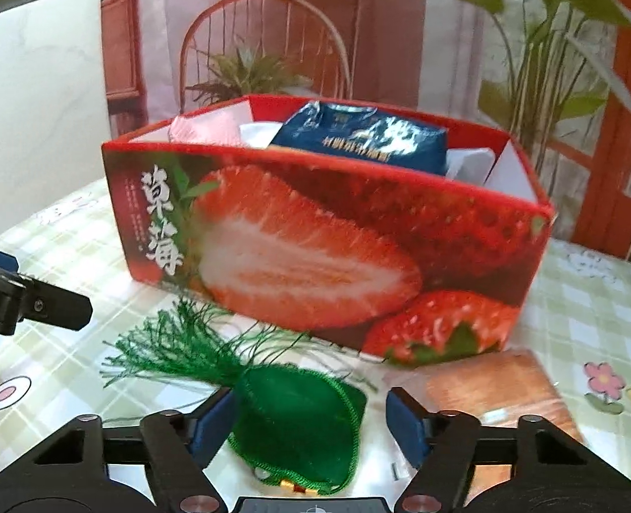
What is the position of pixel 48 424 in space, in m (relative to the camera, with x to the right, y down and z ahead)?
(-0.178, 0.105, 0.185)

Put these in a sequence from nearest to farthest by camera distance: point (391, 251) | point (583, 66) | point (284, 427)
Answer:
point (284, 427) → point (391, 251) → point (583, 66)

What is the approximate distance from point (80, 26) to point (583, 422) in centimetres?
139.3

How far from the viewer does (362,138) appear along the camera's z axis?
0.316 meters

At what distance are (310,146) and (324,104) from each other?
6.3 centimetres

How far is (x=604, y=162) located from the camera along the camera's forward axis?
1.386ft

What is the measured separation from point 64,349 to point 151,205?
133 mm

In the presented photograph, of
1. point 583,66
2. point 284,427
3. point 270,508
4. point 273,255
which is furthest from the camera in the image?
point 583,66

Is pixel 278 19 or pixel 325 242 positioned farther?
pixel 278 19

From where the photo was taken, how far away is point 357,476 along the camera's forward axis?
176 millimetres

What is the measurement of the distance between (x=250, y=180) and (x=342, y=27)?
1.561ft

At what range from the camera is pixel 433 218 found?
0.612 feet

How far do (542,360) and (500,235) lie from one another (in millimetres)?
142

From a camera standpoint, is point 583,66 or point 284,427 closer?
point 284,427

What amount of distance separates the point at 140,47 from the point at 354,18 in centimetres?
56.3

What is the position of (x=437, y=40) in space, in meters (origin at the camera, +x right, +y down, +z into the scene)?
(0.182, -0.332, 0.482)

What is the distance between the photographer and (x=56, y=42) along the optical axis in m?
0.814

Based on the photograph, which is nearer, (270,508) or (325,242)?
(270,508)

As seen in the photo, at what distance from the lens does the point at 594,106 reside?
0.400 m

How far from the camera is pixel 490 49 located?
44.9 cm

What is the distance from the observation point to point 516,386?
0.177m

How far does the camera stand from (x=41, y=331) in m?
0.256

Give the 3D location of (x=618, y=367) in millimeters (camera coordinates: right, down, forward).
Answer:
(262, 84, 236)
